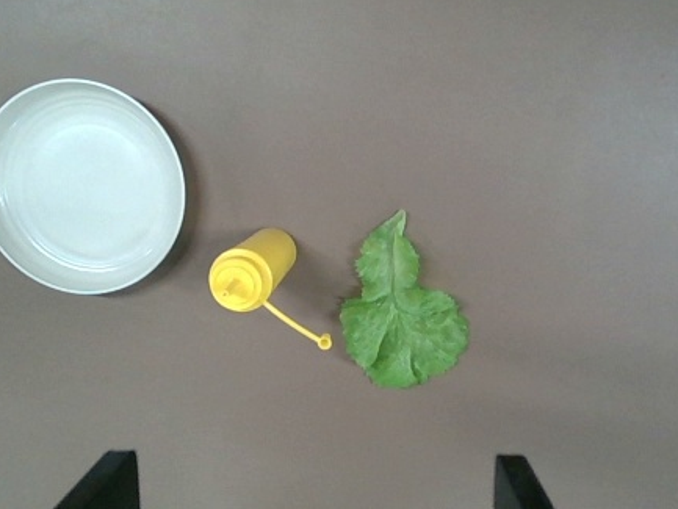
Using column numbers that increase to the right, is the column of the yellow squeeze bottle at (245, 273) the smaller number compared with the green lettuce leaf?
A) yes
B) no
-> A)
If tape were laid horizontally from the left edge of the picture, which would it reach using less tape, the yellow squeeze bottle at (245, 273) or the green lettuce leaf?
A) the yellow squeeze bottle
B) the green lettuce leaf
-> A)
